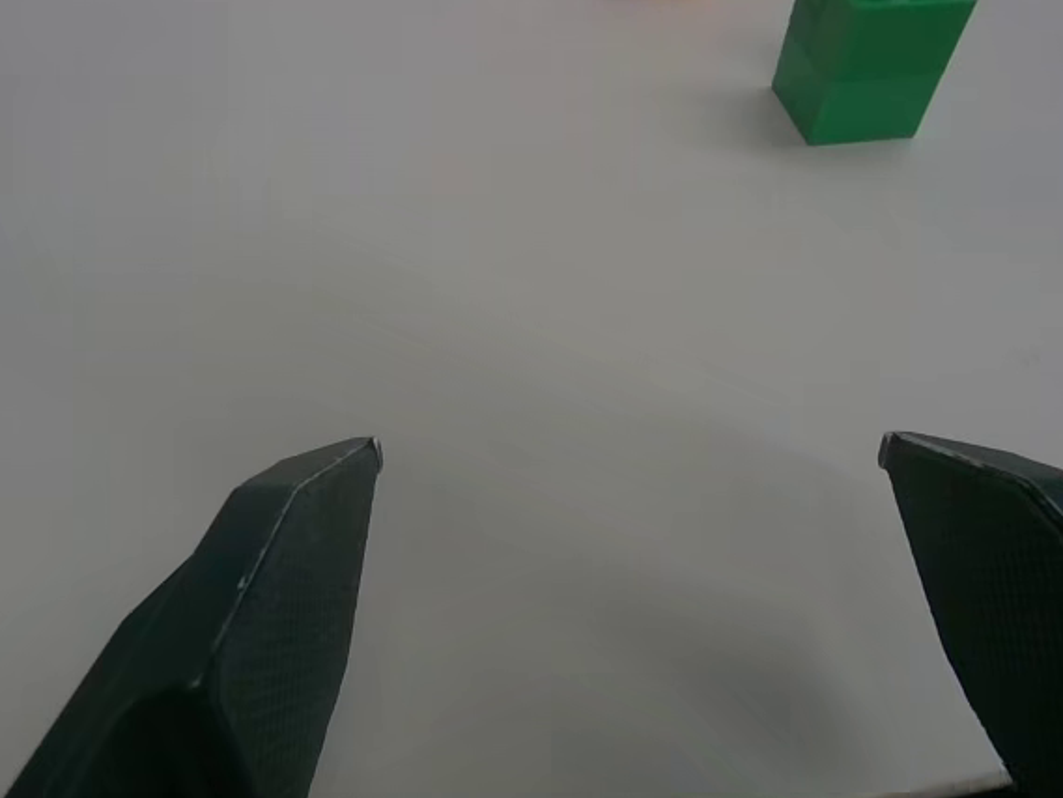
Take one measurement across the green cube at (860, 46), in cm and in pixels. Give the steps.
Actual size ≈ 3.9 cm
Edges: (787, 26), (944, 69)
Size in pixels = √((944 - 787)² + (69 - 26)²) = 163 px
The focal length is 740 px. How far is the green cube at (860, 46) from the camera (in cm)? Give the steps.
Distance from the camera = focal length × actual size / size in pixels = 740 × 3.9 / 163 = 17.7 cm
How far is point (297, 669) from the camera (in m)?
0.07
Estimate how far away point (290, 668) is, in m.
0.07
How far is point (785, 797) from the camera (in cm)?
8.8
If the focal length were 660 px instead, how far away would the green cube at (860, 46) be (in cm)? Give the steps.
Distance from the camera = focal length × actual size / size in pixels = 660 × 3.9 / 163 = 15.8 cm
